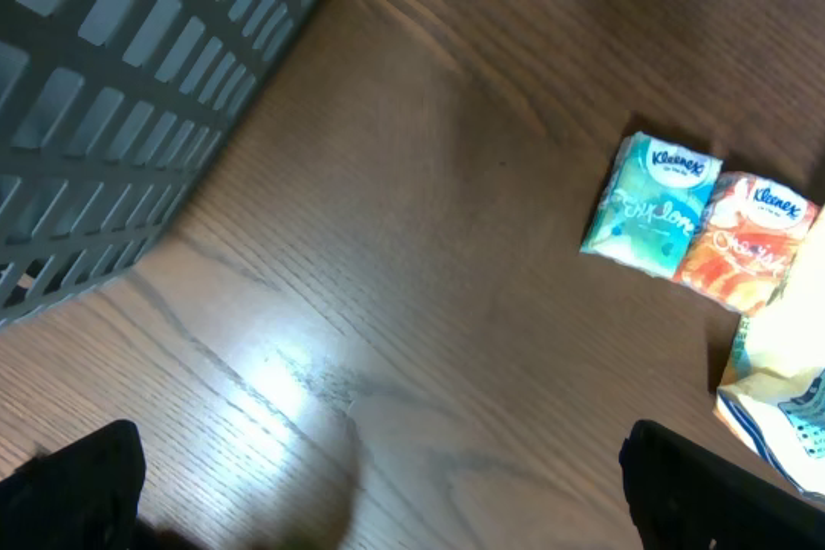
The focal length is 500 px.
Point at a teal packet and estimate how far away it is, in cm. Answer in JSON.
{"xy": [665, 176], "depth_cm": 28.1}
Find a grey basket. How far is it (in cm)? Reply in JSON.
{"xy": [66, 101], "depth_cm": 15.2}
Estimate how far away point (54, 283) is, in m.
0.22
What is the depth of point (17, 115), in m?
0.14
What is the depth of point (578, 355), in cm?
32.6
